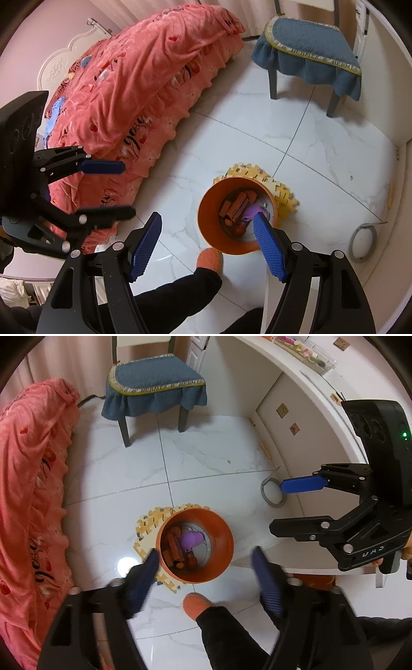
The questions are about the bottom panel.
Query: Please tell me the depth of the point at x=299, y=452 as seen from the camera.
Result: 80.9 cm
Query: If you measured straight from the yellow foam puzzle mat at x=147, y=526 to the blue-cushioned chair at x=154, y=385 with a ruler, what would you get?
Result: 63.2 cm
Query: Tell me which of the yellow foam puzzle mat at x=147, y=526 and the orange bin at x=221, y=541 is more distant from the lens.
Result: the yellow foam puzzle mat
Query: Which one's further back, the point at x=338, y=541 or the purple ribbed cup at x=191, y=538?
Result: the purple ribbed cup at x=191, y=538
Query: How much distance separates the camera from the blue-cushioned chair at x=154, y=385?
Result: 47.5 cm
